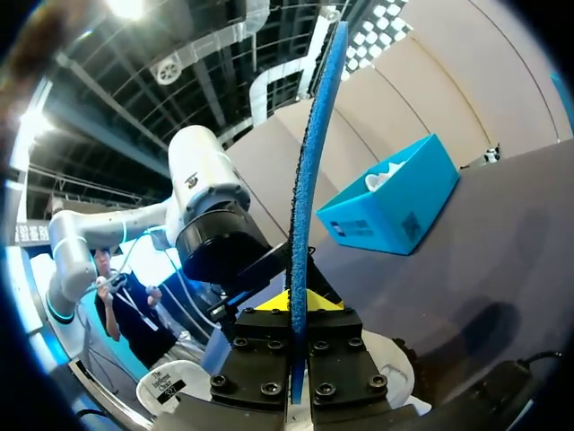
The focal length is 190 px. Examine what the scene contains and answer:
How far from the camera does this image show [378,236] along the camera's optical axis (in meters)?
0.371

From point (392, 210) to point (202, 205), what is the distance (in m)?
0.297

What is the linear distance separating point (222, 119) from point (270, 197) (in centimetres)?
430.3

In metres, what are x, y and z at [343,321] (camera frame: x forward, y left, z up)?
(0.073, -0.019, -0.044)

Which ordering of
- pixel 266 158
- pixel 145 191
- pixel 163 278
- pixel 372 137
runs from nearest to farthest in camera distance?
pixel 163 278 → pixel 266 158 → pixel 372 137 → pixel 145 191

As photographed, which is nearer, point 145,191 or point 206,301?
point 206,301

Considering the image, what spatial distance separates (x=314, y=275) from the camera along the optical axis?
0.577 feet

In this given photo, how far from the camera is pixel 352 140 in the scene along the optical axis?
6.535 feet

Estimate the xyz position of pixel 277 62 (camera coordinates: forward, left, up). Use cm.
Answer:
(341.9, 54.5, 391.1)

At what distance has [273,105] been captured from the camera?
5.033 metres

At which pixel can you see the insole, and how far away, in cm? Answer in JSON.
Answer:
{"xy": [307, 170], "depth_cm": 6.9}

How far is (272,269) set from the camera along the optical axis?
18.4 cm

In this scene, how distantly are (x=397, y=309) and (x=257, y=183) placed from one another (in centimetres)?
178.6

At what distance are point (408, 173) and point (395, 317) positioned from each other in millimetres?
262

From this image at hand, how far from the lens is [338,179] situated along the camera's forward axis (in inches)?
71.34

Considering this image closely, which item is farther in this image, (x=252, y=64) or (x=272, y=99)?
(x=272, y=99)

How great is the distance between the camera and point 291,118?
1772 millimetres

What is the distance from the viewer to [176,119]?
3.487 m
